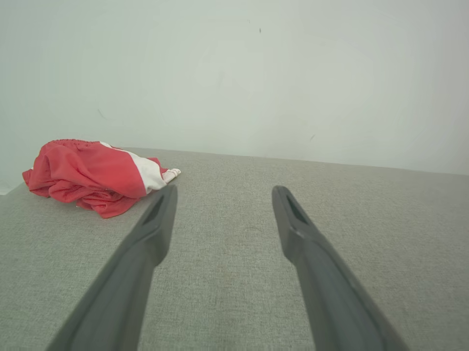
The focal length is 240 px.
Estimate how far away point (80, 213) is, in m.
0.31
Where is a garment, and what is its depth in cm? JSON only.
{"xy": [86, 172], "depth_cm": 27.8}
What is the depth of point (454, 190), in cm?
41.9
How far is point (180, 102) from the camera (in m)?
0.63
